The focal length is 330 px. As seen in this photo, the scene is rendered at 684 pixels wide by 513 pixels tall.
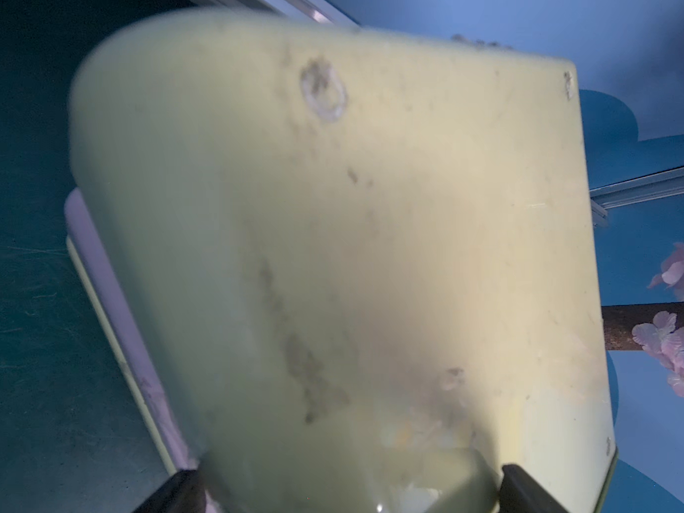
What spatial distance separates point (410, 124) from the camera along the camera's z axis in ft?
0.234

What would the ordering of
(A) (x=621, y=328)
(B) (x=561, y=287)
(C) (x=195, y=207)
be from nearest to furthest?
(C) (x=195, y=207) → (B) (x=561, y=287) → (A) (x=621, y=328)

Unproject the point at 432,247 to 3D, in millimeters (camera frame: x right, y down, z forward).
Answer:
(21, -2, 76)

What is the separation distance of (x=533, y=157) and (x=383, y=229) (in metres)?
0.073

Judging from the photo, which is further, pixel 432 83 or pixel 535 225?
pixel 535 225

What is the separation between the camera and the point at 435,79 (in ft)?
0.247

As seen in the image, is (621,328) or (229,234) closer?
(229,234)

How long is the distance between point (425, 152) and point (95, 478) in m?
0.272

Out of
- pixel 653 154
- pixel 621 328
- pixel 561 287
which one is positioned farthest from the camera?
pixel 653 154

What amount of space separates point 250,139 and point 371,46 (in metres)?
0.032

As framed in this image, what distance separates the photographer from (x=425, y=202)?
0.246ft

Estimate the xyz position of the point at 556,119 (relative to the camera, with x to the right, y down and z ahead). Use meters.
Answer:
(0.078, -0.046, 0.121)

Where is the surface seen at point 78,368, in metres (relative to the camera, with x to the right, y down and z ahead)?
(-0.166, 0.067, 0.214)

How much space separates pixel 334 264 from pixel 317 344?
0.048 feet

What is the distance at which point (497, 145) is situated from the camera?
9.4 centimetres

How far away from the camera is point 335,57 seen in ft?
0.209

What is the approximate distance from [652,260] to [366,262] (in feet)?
2.485

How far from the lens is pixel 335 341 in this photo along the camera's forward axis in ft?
0.212

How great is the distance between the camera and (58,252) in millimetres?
214

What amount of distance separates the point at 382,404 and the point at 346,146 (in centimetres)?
4.9

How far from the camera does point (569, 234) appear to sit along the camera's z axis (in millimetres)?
128

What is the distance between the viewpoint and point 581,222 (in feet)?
0.443
